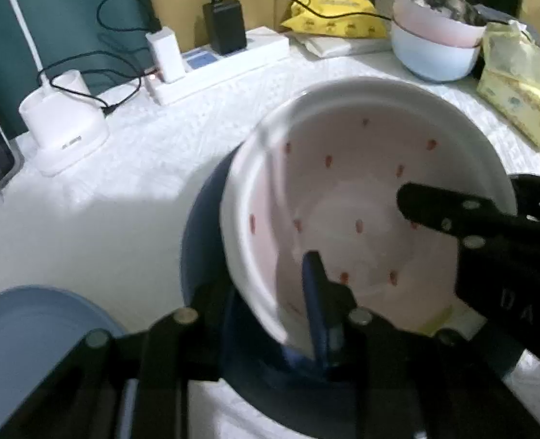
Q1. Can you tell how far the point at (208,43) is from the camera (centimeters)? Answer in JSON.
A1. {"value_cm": 35.5}

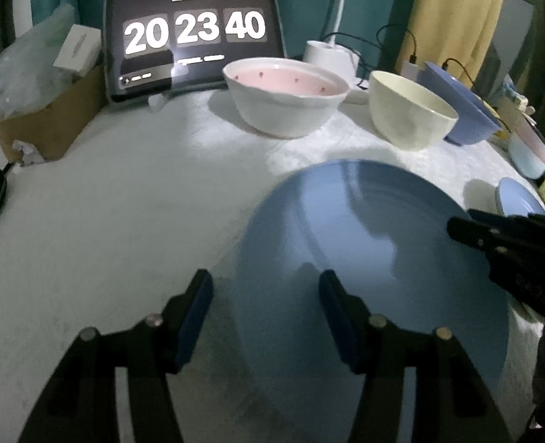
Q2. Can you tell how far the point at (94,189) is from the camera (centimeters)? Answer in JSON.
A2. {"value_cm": 15.5}

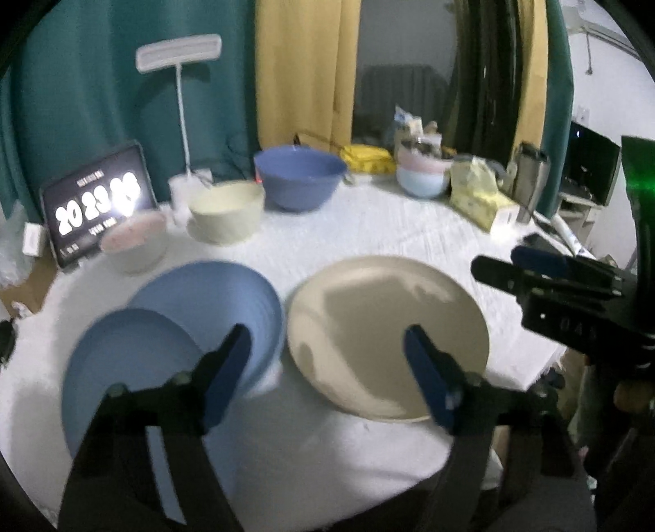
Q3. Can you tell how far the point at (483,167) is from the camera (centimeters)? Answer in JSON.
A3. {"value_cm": 40.2}

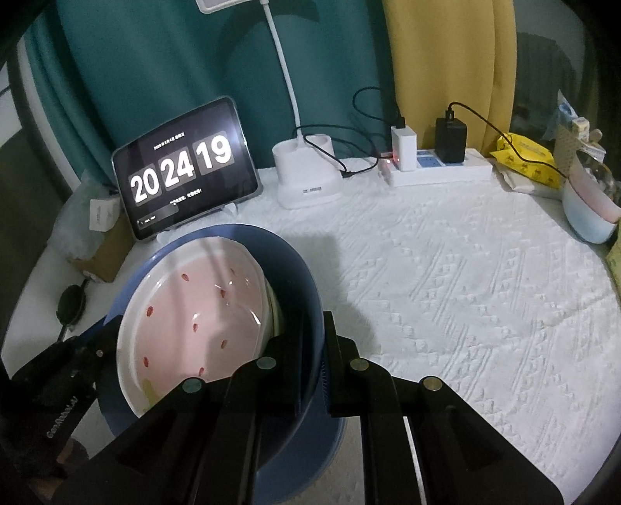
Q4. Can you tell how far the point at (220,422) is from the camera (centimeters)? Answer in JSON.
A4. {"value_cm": 5.1}

